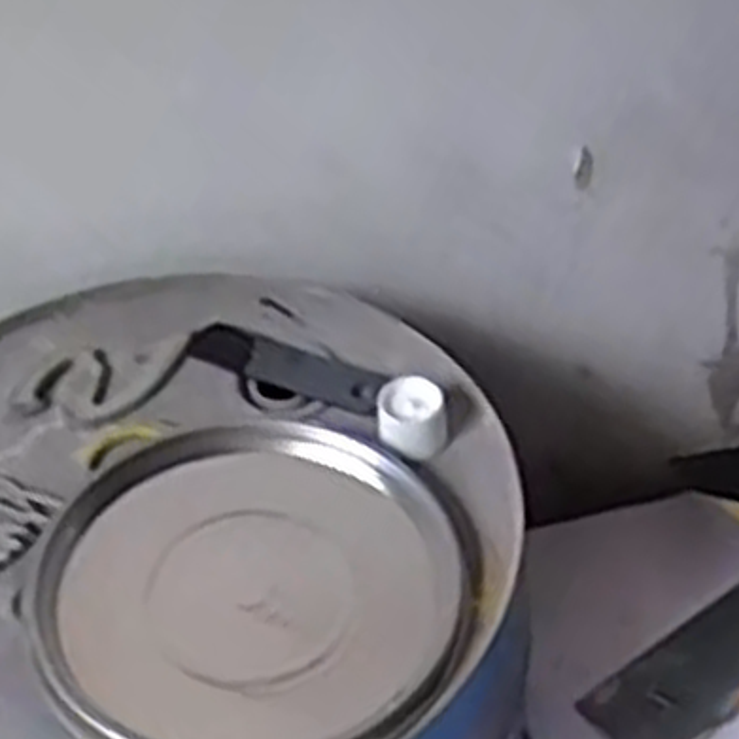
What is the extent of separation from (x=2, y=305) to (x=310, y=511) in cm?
19.8

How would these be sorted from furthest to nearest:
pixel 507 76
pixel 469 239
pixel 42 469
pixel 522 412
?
pixel 522 412 > pixel 469 239 > pixel 507 76 > pixel 42 469

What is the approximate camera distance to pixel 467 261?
2.164 ft

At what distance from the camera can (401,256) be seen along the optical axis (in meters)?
0.648

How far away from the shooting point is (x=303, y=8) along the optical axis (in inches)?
22.12

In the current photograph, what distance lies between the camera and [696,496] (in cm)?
71.9

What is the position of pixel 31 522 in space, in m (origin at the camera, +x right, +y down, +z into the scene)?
(-0.125, 0.057, 0.512)

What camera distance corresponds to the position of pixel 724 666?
66.6 cm

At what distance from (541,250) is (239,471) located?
0.221m

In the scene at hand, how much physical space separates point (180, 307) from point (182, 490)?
0.368ft

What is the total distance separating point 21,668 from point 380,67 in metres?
0.281

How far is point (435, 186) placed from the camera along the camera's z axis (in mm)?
629

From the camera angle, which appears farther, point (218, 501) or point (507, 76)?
point (507, 76)

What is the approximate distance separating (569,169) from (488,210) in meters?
0.042

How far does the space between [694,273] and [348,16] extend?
9.19 inches

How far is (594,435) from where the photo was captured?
738 mm

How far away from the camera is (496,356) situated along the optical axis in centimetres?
69.4

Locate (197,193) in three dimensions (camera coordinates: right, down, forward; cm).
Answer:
(-7.5, -7.7, 60.9)

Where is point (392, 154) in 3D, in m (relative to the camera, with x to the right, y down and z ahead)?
(0.010, -0.095, 0.612)

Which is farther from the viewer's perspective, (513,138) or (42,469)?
(513,138)

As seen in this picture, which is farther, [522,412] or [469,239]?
[522,412]

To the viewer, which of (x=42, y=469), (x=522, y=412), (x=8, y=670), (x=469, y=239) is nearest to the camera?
(x=8, y=670)

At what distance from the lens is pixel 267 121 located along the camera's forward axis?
0.592 m
